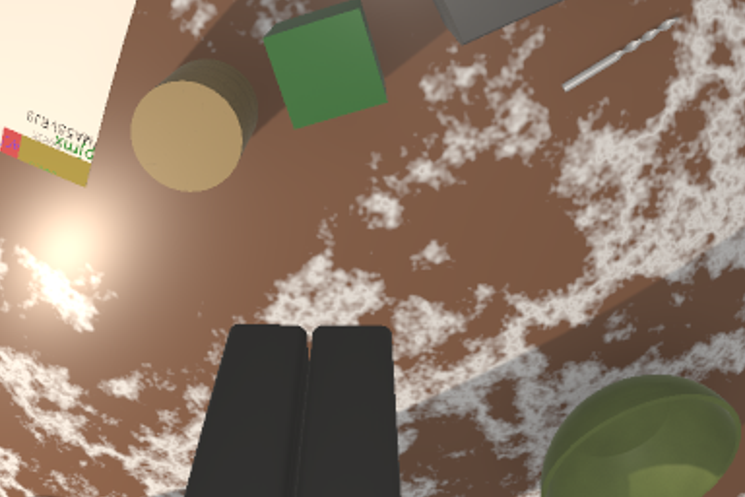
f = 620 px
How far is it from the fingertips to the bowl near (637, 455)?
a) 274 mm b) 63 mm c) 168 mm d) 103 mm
a
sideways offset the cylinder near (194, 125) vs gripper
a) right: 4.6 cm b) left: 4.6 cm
b
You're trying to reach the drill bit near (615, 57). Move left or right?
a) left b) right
b
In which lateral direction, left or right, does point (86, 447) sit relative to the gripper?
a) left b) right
a
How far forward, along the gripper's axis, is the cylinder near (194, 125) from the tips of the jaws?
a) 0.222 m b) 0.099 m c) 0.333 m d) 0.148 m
b
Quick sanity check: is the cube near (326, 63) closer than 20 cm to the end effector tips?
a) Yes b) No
a
